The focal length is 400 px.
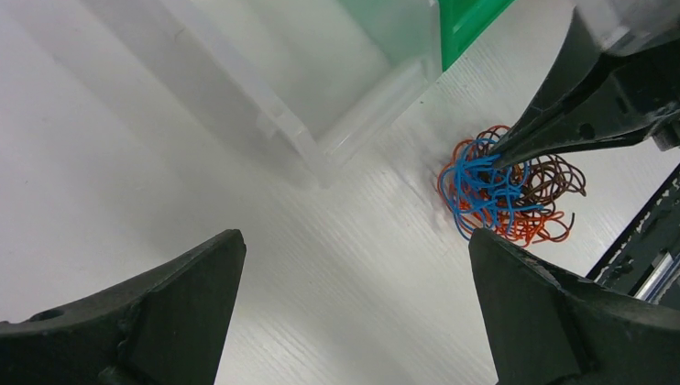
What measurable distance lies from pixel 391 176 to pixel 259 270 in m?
0.120

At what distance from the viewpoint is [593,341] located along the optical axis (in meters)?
0.068

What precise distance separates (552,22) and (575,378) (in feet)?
1.162

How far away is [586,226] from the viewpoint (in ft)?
1.154

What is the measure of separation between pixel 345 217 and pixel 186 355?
201mm

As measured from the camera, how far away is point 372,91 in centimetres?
29.8

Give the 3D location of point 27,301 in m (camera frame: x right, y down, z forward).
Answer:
(-0.190, 0.066, 0.251)

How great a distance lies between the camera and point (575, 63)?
15.6 cm

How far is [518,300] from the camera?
3.97 inches

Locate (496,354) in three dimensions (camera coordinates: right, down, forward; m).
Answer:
(0.048, 0.050, 0.119)

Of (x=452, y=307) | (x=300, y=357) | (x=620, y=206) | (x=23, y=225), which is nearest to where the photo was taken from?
(x=23, y=225)

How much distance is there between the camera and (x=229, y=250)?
134 mm

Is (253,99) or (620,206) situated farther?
(620,206)

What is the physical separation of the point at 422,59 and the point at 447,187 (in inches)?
4.15

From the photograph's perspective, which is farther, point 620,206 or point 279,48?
point 620,206

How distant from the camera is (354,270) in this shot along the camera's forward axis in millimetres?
300

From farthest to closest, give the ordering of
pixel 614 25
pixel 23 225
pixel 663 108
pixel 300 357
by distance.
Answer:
pixel 300 357
pixel 23 225
pixel 663 108
pixel 614 25

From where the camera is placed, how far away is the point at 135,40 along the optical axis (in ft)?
0.855

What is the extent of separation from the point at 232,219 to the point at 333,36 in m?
0.151

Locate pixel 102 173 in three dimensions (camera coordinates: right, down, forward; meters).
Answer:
(-0.151, -0.012, 0.259)

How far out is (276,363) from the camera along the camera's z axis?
28.8 centimetres

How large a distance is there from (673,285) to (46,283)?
528mm
